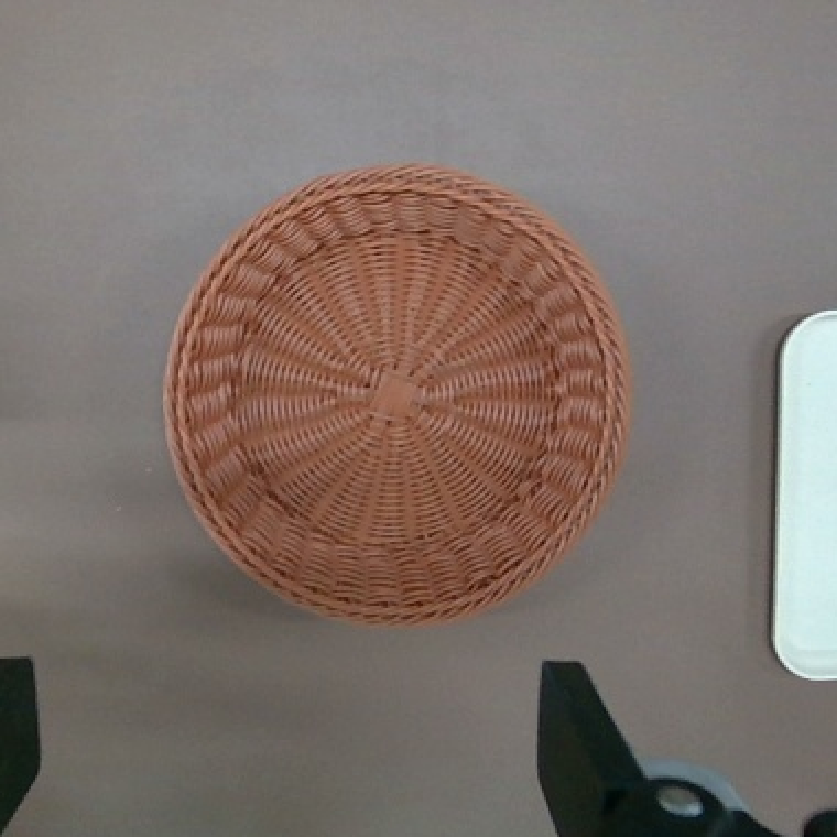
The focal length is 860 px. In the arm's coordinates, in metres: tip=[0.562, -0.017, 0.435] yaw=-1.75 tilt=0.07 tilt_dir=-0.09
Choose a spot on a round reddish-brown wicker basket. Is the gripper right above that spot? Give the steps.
Round reddish-brown wicker basket: pixel (399, 386)
Going straight down, the gripper lands at: (341, 417)
Gap right in the picture ≈ 0.040 m
Gap up in the picture ≈ 0.020 m
Picture right, in the arm's axes = (cos(yaw), sin(yaw)) = (cos(-1.75), sin(-1.75)) = (-0.178, -0.984)
Picture up, in the arm's axes = (-sin(yaw), cos(yaw)) = (0.984, -0.178)
Move = gap right * picture right + gap up * picture up = 0.040 * (-0.178, -0.984) + 0.020 * (0.984, -0.178) = (0.013, -0.043) m
Goal = tip + move = (0.562, -0.017) + (0.013, -0.043) = (0.575, -0.060) m
Distance to move = sqrt(0.013^2 + (-0.043)^2) = 0.045 m
Lined up (within 0.02 m)? 0.045 >= 0.02, so no
